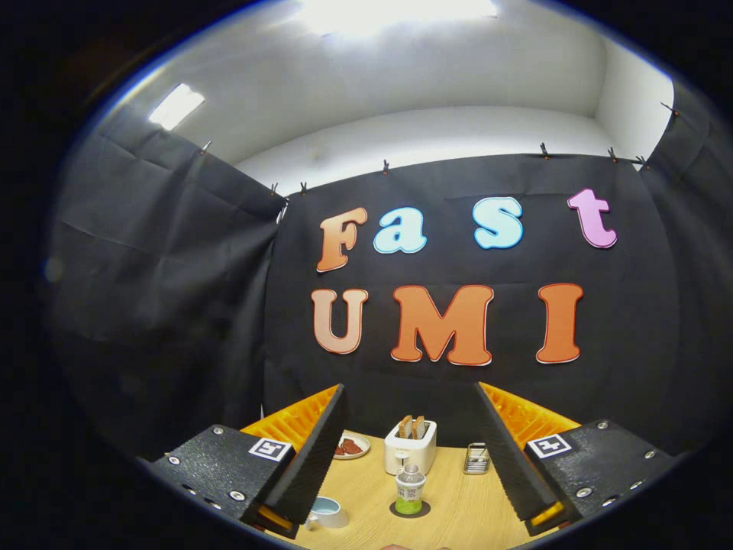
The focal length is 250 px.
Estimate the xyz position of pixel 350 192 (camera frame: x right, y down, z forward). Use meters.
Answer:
(-0.100, -0.502, 1.266)

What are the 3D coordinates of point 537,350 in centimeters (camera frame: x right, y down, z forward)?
(50.8, 26.3, 59.7)

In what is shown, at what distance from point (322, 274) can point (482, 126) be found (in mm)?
1898

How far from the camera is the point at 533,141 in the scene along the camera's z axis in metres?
1.357

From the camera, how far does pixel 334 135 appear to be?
2.320 meters

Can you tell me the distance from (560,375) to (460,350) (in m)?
0.350

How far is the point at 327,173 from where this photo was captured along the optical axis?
83.35 inches

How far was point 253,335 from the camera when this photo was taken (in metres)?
1.129

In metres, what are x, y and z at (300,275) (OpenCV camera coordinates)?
(-0.325, 0.000, 1.200)

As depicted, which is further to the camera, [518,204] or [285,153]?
[285,153]

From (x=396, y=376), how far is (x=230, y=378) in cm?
78.2

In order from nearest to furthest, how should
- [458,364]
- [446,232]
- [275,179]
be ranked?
1. [458,364]
2. [446,232]
3. [275,179]

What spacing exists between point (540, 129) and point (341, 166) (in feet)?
5.870

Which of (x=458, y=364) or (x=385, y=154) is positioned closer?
(x=458, y=364)

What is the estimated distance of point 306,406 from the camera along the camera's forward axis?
0.117m

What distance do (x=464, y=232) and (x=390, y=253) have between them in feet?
0.984

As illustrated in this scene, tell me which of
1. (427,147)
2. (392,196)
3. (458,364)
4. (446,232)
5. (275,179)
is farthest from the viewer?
(275,179)

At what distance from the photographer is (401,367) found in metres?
0.803

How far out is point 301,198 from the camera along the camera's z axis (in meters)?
1.469

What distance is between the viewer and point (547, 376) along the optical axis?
21.81 inches

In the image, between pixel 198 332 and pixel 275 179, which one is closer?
pixel 198 332

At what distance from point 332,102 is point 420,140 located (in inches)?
43.38

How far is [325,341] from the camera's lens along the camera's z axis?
100.1 centimetres
